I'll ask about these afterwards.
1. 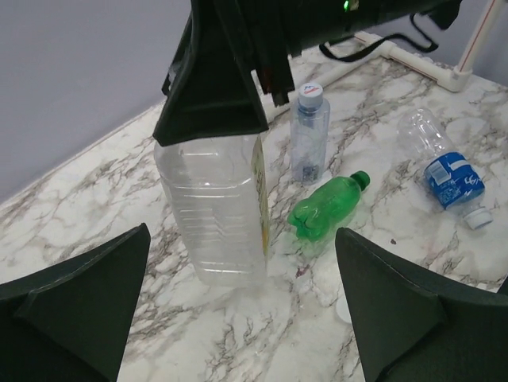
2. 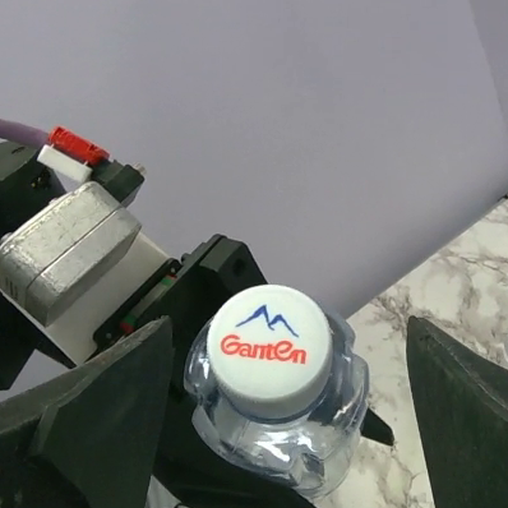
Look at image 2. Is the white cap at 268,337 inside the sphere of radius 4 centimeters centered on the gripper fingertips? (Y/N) Y
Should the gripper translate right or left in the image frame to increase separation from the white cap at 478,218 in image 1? left
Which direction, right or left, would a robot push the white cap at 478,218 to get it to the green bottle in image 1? left
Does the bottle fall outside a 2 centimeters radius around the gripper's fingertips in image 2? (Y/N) Y
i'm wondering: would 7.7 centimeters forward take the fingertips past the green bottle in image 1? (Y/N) N
